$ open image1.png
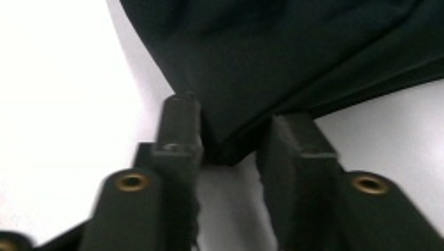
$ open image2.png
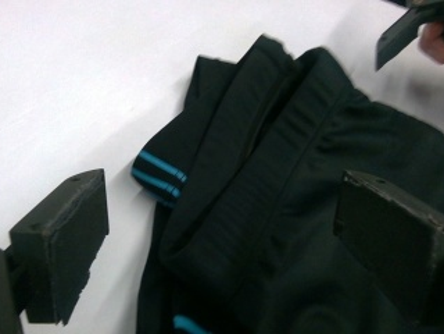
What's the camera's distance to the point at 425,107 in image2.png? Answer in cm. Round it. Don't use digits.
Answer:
Twenty-nine centimetres.
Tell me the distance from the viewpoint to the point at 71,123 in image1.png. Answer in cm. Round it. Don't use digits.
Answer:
Twelve centimetres.
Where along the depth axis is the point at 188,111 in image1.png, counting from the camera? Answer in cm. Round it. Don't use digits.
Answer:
Eight centimetres.
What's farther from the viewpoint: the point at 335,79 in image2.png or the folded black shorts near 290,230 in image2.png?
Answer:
The point at 335,79 in image2.png.
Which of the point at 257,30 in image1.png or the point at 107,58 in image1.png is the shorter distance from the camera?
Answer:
The point at 257,30 in image1.png.
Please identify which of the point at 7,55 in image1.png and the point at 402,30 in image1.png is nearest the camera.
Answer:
The point at 402,30 in image1.png.
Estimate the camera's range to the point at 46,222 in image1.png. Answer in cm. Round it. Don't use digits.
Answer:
Eleven centimetres.
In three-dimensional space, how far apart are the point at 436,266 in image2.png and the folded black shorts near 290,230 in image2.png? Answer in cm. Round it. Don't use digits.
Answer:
Eight centimetres.
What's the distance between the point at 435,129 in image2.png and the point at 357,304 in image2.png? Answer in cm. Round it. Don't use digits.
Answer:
Fifteen centimetres.
